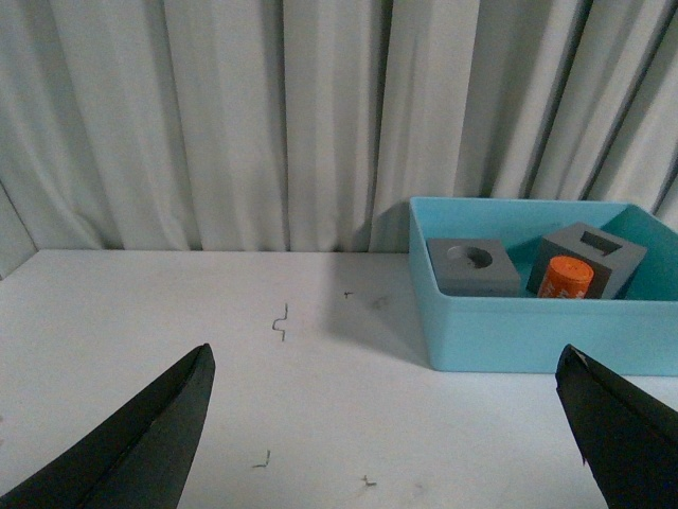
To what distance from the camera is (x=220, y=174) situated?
1.872 ft

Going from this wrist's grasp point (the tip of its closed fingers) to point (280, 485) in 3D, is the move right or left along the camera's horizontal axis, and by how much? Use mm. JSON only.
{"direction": "left", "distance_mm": 57}

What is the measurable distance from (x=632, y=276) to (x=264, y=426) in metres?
0.47

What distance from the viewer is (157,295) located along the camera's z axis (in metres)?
0.56

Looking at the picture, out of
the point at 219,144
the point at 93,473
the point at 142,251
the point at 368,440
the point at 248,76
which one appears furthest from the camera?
the point at 142,251

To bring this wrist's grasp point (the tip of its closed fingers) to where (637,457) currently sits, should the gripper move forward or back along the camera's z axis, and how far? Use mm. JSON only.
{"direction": "back", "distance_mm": 25}

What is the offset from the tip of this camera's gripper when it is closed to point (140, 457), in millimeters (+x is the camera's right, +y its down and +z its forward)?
(-42, 12, -32)

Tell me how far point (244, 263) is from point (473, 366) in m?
0.35

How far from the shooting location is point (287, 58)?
49.2 cm

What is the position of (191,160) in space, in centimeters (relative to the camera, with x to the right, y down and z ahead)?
(-19.6, -13.3, 55.9)

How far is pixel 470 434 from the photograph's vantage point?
0.39 meters

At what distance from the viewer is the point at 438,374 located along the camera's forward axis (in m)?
0.45

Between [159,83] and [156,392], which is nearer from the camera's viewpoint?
[156,392]

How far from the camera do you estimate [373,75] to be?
0.51 m

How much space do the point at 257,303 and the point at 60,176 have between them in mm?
329

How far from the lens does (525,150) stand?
1.851 ft

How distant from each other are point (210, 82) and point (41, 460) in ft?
1.38

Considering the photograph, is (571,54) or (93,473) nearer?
(93,473)

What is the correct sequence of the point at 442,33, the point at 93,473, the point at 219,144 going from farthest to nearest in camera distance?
the point at 219,144 → the point at 442,33 → the point at 93,473

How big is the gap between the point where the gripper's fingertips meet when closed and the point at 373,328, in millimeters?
411

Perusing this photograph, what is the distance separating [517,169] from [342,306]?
12.02 inches

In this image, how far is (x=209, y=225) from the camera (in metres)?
0.62

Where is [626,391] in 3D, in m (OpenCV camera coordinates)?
(0.056, 0.025, 0.081)

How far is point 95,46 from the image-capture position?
47.7 cm

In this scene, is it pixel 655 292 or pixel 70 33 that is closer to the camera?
pixel 70 33

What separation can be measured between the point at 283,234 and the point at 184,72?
0.25 meters

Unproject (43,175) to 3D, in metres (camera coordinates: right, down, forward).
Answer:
(-0.398, -0.115, 0.565)
